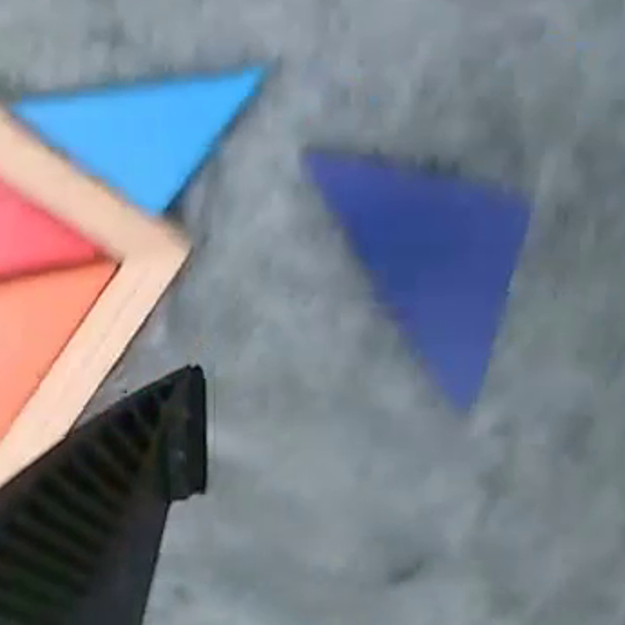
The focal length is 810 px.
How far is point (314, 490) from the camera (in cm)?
18.7
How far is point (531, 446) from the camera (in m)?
0.189
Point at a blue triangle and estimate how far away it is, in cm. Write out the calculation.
Position in the image: (140, 136)
Endpoints: (137, 86), (153, 210)
Size in the image = √((153 - 137)² + (210 - 86)²) = 125 px
Physical size ≈ 2.4 cm
Distance from the camera = focal length × physical size / size in the image = 810 × 2.4 / 125 = 15.6 cm
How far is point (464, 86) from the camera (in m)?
0.168
